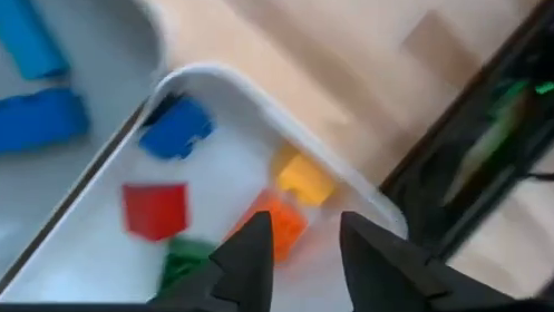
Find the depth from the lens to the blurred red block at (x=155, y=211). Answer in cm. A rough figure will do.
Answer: 22
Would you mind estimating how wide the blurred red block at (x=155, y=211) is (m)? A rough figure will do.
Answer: 0.04
